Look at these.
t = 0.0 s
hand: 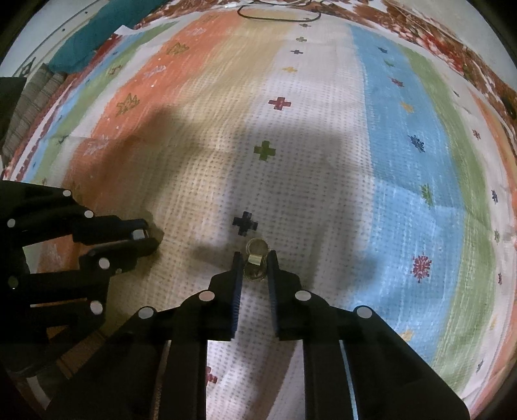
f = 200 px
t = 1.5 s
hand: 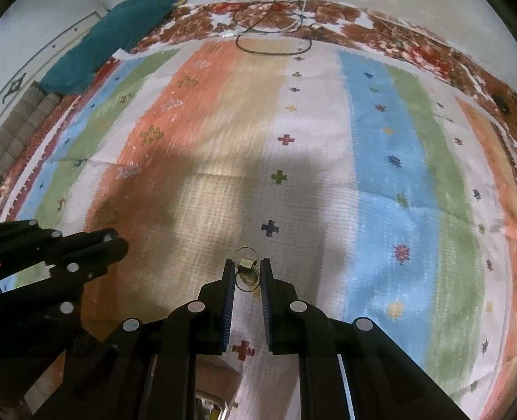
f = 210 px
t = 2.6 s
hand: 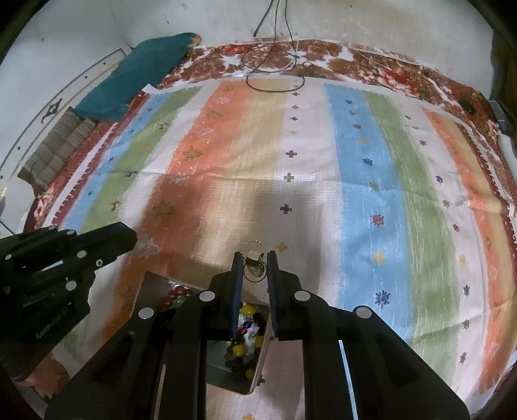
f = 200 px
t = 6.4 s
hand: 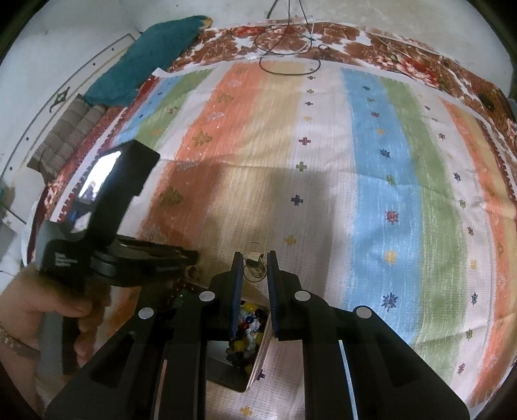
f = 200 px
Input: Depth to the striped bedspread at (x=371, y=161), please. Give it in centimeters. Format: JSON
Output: {"value_cm": 27.0}
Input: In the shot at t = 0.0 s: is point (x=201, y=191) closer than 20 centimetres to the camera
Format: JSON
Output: {"value": true}
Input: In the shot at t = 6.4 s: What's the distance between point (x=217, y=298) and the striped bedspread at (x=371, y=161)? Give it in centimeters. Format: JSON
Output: {"value_cm": 29.9}
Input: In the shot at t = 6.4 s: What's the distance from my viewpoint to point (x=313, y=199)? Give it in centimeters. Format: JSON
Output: {"value_cm": 26.1}
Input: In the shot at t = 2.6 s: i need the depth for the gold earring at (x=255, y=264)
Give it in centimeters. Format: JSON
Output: {"value_cm": 11.9}
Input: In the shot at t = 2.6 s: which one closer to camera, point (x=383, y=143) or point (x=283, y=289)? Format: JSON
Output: {"value": "point (x=283, y=289)"}
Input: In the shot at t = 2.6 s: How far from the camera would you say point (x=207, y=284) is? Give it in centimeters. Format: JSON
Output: {"value_cm": 23.6}
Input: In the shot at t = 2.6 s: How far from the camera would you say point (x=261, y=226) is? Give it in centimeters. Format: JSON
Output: {"value_cm": 27.1}
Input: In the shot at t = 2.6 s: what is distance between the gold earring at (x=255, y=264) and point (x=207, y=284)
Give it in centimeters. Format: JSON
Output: {"value_cm": 14.6}
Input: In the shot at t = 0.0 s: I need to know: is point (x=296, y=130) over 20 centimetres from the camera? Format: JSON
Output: {"value": false}
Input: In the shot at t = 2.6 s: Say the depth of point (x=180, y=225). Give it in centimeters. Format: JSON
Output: {"value_cm": 28.1}
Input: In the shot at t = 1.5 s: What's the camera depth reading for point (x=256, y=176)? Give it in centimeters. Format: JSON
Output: {"value_cm": 22.4}
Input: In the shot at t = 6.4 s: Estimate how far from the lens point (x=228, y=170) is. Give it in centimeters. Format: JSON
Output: {"value_cm": 30.6}
